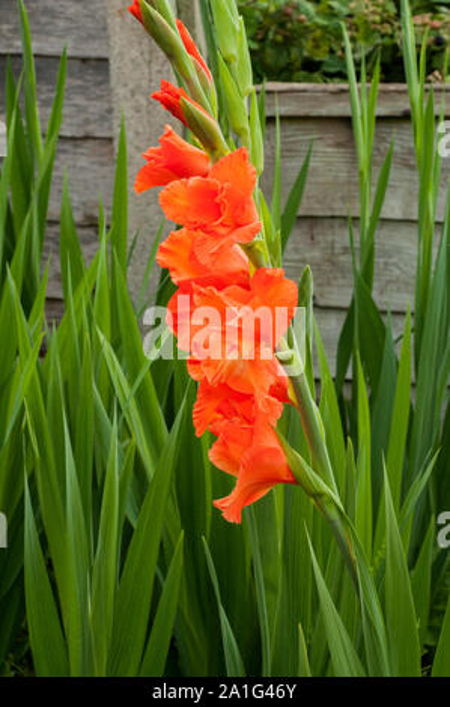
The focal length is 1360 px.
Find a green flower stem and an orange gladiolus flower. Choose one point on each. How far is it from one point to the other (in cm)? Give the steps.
Green flower stem: at (316, 452), depth: about 121.9 cm
Orange gladiolus flower: at (221, 307), depth: about 116.6 cm
Difference across the image: about 15.3 cm
Depth difference = 121.9 - 116.6 = 5.3 cm
Straight-line distance = sqrt(difference across the image^2 + depth difference^2) = sqrt(15.3^2 + 5.3^2) = 16.2 cm
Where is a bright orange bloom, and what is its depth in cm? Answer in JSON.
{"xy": [249, 464], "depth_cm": 123.9}
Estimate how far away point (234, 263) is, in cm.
119.2
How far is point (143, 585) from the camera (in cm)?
164.8
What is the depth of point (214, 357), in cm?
116.6
